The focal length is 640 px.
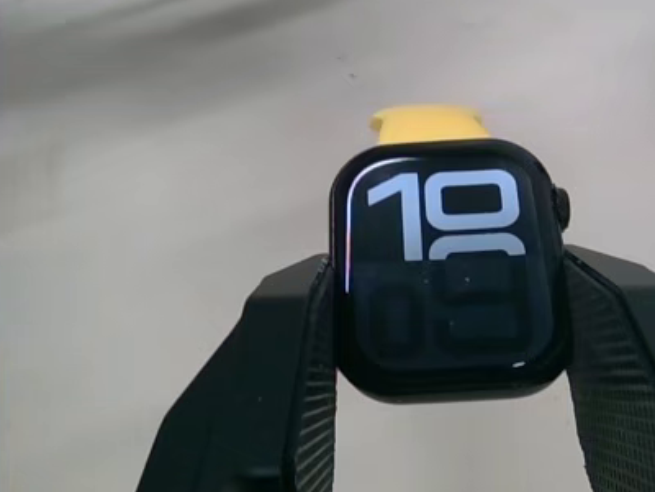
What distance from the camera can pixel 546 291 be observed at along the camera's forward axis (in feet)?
0.29

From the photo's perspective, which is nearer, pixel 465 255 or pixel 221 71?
pixel 465 255

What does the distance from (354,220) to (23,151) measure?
228mm

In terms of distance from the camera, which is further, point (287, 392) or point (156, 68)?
point (156, 68)

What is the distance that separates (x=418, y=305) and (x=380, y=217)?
1.5cm

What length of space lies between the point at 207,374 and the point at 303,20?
264mm

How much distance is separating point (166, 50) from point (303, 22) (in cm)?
6.6

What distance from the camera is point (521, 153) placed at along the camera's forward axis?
0.10m

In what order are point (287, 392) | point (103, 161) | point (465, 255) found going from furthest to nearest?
point (103, 161)
point (465, 255)
point (287, 392)

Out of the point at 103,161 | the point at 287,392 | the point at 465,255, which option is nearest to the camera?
the point at 287,392

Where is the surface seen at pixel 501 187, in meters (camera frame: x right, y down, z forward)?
(0.027, -0.009, 0.096)

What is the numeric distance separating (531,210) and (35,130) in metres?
0.25

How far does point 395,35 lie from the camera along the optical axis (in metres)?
0.29

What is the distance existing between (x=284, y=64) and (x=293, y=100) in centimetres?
2.3

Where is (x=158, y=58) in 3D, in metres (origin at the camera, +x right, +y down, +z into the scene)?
(-0.078, -0.087, 0.300)

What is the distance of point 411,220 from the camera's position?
0.316 ft

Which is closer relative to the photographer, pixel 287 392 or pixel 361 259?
pixel 287 392

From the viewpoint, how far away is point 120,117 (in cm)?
28.5

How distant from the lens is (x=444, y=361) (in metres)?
0.09

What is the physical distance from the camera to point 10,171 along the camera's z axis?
27.4 centimetres

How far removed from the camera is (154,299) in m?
0.23

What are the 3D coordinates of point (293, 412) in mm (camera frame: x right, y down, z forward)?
(-3, 16, 64)

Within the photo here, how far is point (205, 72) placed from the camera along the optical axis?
0.29 meters
